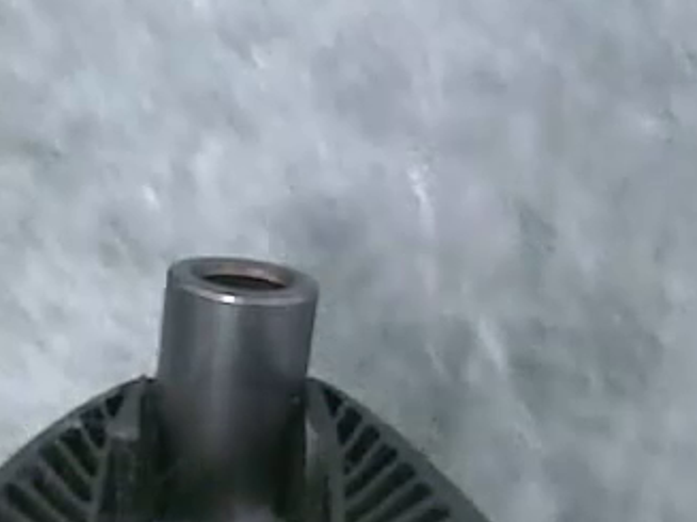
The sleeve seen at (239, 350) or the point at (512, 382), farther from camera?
the point at (512, 382)
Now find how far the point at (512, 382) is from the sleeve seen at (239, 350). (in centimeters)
approx. 7.0 cm
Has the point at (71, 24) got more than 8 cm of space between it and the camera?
yes
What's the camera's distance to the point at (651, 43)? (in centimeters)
approx. 19.2 cm
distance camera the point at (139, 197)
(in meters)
approx. 0.171 m
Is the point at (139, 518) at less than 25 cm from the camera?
yes
